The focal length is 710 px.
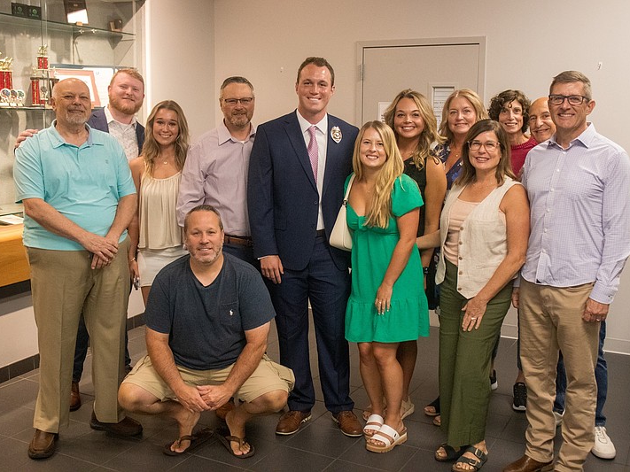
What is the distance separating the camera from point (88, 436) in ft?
10.9

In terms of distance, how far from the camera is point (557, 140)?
281 cm

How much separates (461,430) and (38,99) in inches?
127

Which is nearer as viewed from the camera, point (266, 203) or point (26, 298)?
point (266, 203)

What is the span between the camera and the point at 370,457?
3.14 meters

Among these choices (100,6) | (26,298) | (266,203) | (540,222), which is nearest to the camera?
(540,222)

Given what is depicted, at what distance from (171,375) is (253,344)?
0.37 meters

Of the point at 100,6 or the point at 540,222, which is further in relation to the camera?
the point at 100,6

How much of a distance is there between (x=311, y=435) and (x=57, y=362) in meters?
1.21

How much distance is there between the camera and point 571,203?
8.85 ft

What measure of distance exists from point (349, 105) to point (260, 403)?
2.90m

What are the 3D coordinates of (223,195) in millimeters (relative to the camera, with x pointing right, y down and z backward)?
(-441, -197, -3431)

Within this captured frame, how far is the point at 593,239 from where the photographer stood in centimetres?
270

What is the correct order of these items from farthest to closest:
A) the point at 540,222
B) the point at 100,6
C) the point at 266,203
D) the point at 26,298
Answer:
the point at 100,6, the point at 26,298, the point at 266,203, the point at 540,222

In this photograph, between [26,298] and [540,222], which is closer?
[540,222]

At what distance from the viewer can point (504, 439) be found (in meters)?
3.33

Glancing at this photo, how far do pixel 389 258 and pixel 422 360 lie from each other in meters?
1.52

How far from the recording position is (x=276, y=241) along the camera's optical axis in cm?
331

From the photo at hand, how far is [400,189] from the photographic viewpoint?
3.06 metres

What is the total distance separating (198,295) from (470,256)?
115 cm

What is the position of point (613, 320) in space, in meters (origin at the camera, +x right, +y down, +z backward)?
(1.96, 0.55, -4.65)

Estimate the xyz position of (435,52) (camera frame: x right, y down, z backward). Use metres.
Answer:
(0.86, -1.30, -5.04)

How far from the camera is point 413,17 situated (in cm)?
507
